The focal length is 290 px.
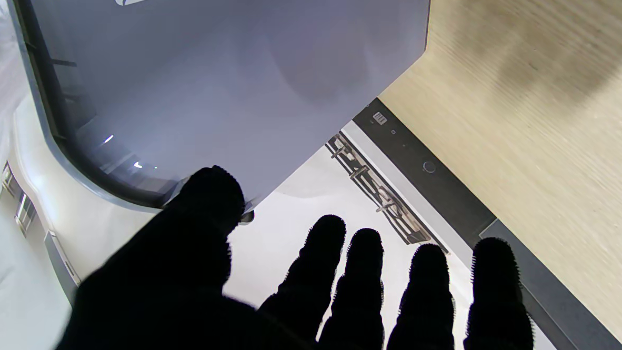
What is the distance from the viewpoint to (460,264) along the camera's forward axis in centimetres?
48.5

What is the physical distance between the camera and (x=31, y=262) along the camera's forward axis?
58.2cm

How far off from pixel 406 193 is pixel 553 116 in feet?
1.12

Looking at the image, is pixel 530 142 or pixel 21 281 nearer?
pixel 530 142

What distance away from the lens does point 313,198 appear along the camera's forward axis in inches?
21.78

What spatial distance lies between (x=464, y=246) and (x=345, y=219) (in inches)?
8.25

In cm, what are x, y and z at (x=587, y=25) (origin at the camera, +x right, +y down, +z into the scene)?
(14.3, -7.8, 14.2)

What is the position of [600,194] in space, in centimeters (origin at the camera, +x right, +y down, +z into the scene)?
(22.2, 1.5, 21.1)

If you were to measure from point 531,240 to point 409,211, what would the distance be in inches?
7.41

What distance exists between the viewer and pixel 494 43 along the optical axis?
0.20 m

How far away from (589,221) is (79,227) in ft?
2.48

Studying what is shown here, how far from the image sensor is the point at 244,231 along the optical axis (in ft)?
1.76

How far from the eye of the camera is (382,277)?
0.50 metres

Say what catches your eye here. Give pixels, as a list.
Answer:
- bin wall (229, 77)

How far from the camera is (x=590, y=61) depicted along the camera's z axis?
15.3cm

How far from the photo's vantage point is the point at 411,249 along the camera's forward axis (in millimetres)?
506

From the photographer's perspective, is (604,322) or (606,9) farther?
(604,322)

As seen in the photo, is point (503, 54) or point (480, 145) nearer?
point (503, 54)
